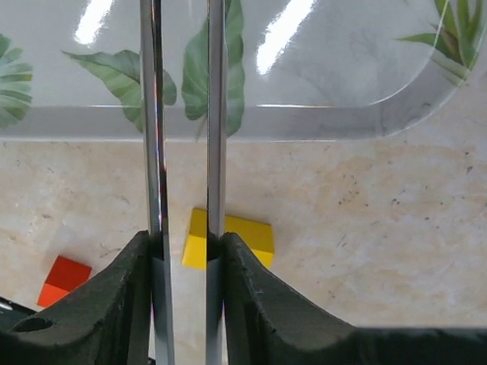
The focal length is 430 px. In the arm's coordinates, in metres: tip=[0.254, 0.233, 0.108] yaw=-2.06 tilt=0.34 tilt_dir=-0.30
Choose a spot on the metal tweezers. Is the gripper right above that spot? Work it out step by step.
Metal tweezers: at (217, 176)
Spot straight below the gripper: (201, 146)
Gap right in the image: about 0.009 m
Gap up in the image: about 0.026 m (as if seen from straight overhead; perspective puts the point's pixel below the landing spot)
Image right, in the arm's axes = (cos(yaw), sin(yaw)) = (cos(-2.06), sin(-2.06)) = (-0.470, -0.883)
Image up, in the arm's axes = (-sin(yaw), cos(yaw)) = (0.883, -0.470)
Move = gap right * image right + gap up * image up = 0.009 * (-0.470, -0.883) + 0.026 * (0.883, -0.470) = (0.019, -0.020) m
Goal = tip + move = (0.254, 0.233) + (0.019, -0.020) = (0.273, 0.213) m
Length of the move = sqrt(0.019^2 + (-0.020)^2) = 0.028 m
Lined up (within 0.02 m)? 0.028 >= 0.02, so no
